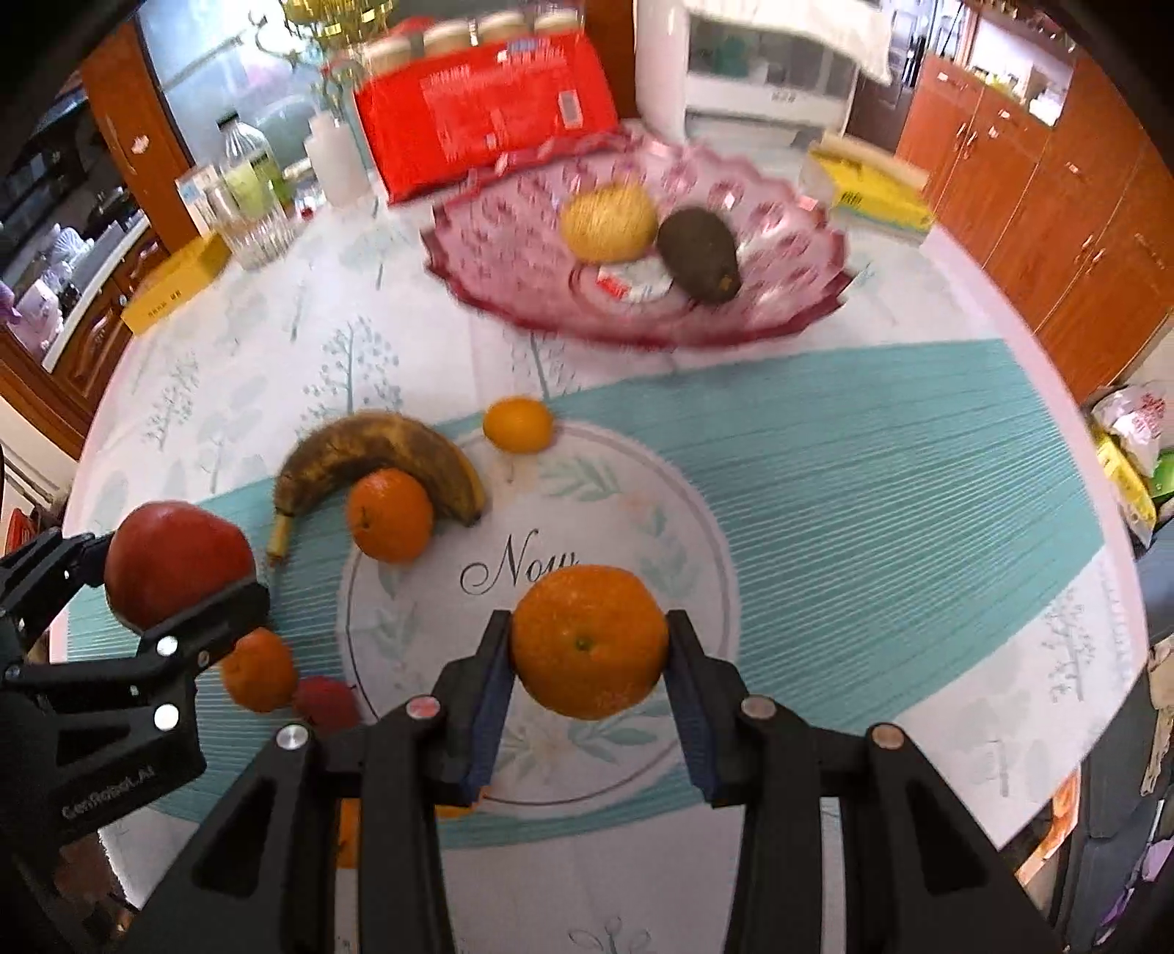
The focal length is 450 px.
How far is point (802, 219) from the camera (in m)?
0.25
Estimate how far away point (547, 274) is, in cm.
29.3
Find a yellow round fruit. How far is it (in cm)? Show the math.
Position in the image: (519, 425)
Edge pixels: (482, 425), (553, 425)
Apparent span = 553 - 482 = 71 px
Physical span ≈ 3.7 cm
Depth = focal length × physical span / apparent span = 450 × 3.7 / 71 = 23.5 cm
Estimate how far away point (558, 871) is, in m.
0.15
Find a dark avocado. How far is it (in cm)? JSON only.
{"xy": [695, 243], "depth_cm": 24.5}
